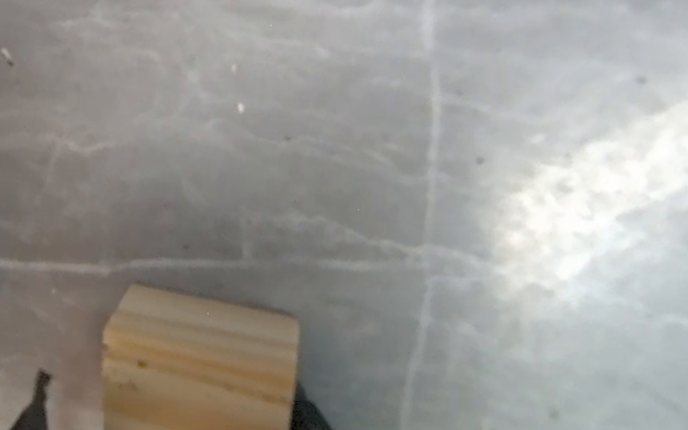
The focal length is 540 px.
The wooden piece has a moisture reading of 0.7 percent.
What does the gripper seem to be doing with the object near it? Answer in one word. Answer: Grasping
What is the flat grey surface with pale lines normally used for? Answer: It looks like a floor or worktop, normally used for walking on or setting things on.
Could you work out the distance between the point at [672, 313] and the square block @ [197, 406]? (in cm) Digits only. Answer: 6.9
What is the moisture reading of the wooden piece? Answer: 0.7 percent
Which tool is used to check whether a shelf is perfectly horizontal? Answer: A spirit level
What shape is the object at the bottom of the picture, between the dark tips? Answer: It is a roughly rectangular block with a bevelled edge.
